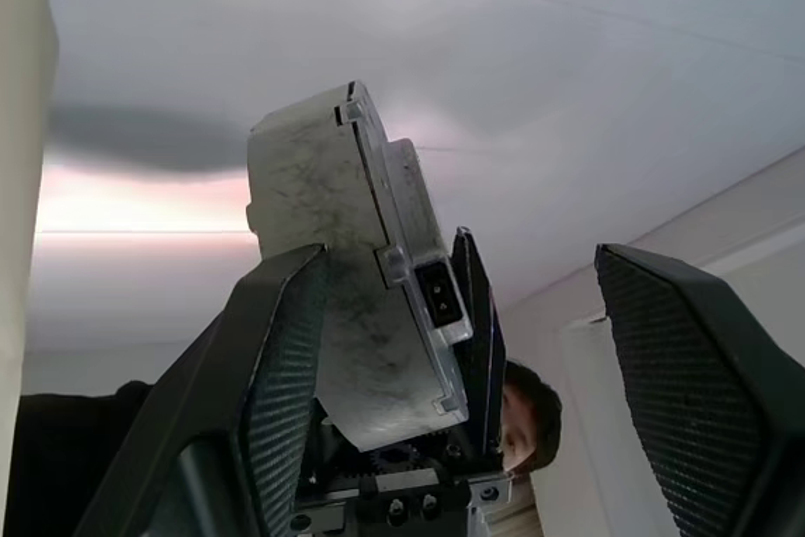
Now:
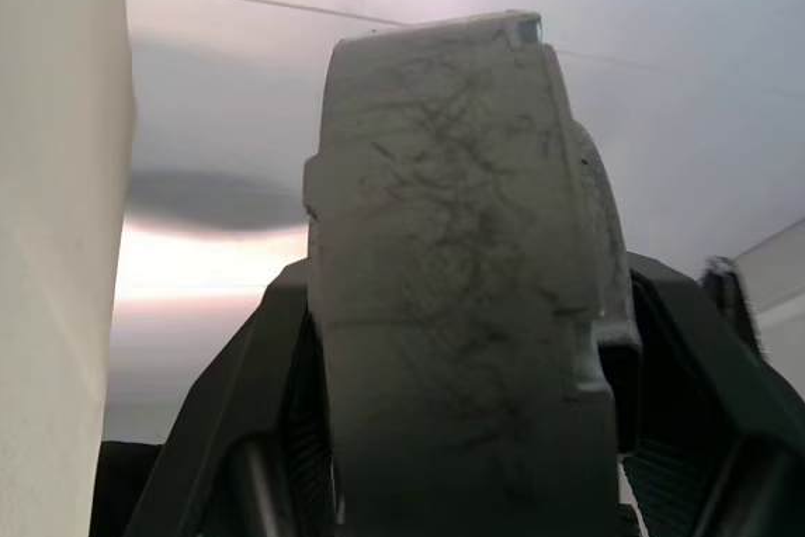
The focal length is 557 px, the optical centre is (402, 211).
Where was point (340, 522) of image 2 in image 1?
on the gripper
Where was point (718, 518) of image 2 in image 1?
on the gripper
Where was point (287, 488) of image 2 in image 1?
on the gripper
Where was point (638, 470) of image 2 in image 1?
on the gripper
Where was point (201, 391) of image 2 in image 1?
on the gripper
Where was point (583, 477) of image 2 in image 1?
on the gripper
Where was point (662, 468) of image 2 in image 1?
on the gripper
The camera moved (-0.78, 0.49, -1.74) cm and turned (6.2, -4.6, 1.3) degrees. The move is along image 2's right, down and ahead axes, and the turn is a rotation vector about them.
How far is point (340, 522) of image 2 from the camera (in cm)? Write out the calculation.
Same point in image 1: it moves with the camera, so can't triangulate
Estimated depth ≈ 5.8 cm
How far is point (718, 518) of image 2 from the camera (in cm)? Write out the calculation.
Same point in image 1: it moves with the camera, so can't triangulate
Estimated depth ≈ 6.0 cm
